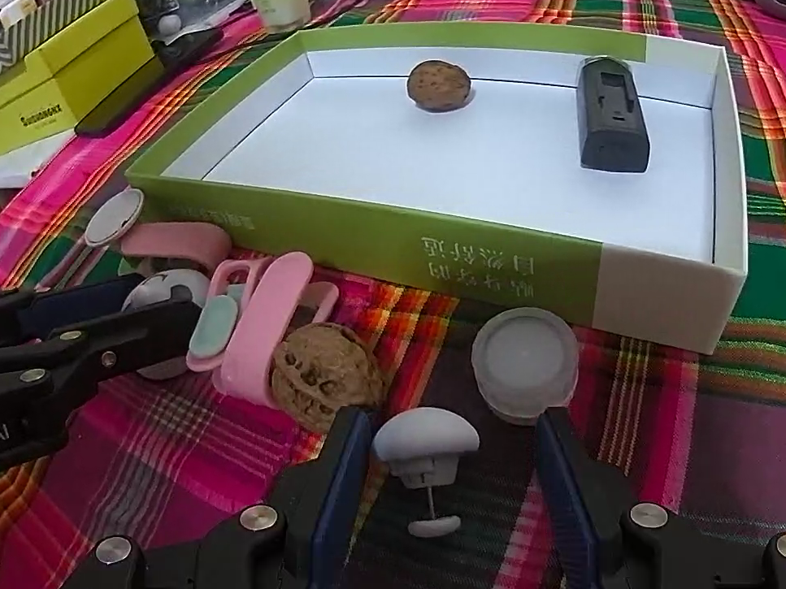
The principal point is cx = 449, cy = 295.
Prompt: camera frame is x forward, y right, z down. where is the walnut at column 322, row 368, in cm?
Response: [12.3, -3.2, 1.8]

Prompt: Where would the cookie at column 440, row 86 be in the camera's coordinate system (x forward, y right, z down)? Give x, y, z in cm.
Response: [21.7, -0.3, -9.7]

